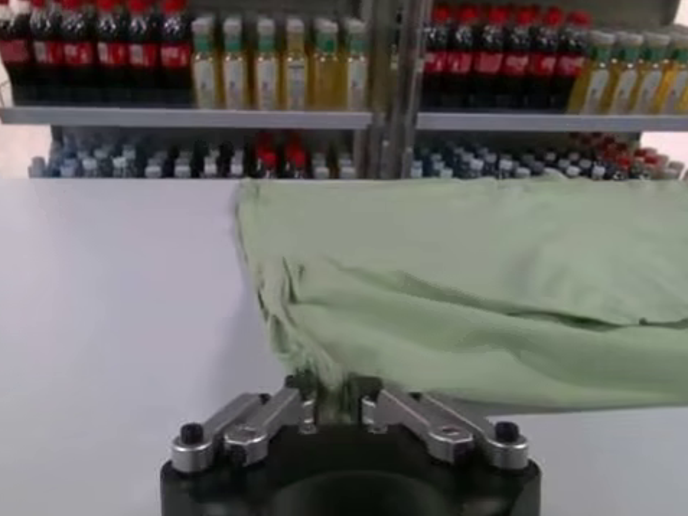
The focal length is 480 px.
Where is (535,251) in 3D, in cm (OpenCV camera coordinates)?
(15.2, -0.5, 39.4)

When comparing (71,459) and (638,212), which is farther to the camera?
(638,212)

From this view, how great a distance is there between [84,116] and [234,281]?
964 millimetres

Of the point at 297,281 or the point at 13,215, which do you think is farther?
the point at 13,215

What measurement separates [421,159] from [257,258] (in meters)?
1.13

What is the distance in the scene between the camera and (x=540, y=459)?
0.21 meters

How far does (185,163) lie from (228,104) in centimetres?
19.6

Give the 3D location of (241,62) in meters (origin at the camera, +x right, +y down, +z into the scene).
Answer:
(-0.238, -0.450, 1.087)

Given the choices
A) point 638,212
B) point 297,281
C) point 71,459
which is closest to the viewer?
point 71,459

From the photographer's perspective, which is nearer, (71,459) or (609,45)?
(71,459)

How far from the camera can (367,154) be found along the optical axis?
4.236 ft

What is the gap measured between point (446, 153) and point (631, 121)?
0.46 metres

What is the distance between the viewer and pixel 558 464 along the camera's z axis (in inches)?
8.19

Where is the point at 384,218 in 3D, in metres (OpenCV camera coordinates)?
(0.035, -0.035, 0.432)

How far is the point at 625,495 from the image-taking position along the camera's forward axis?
197mm

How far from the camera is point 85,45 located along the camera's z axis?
39.73 inches

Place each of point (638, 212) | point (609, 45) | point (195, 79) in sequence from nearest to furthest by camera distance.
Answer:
point (638, 212) → point (195, 79) → point (609, 45)

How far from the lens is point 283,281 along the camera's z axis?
12.47 inches

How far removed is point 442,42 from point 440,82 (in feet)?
0.30

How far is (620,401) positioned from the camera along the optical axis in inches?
9.68

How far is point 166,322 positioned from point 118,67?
985 mm

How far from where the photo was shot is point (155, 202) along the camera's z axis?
426 millimetres

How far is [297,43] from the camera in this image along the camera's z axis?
1.09 meters
